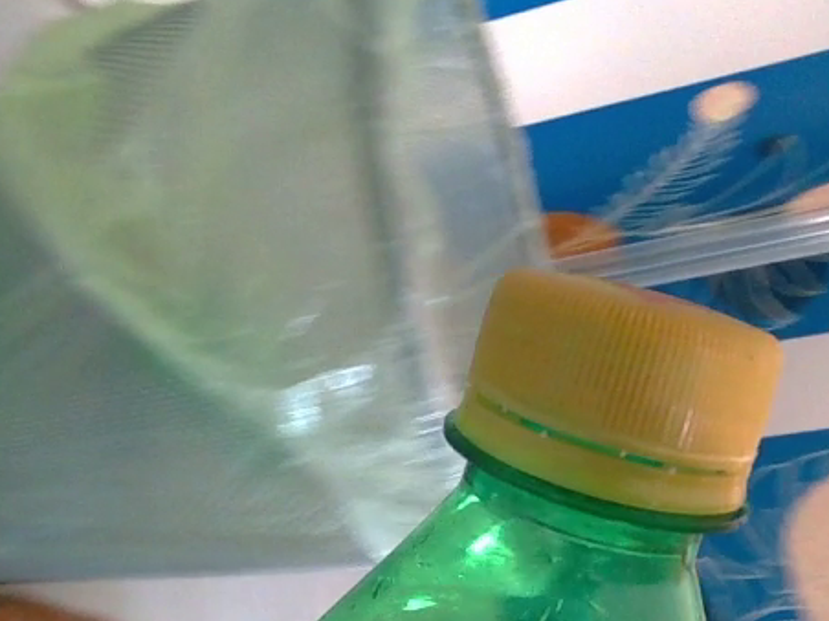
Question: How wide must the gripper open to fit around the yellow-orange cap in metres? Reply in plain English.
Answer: Around 0.02 metres across.

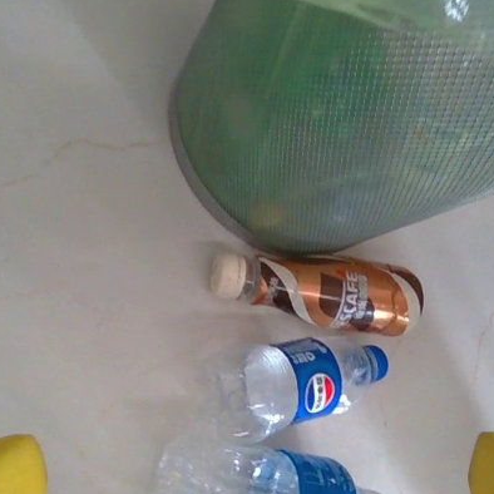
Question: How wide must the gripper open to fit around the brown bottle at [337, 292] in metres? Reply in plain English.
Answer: Around 0.05 metres across.

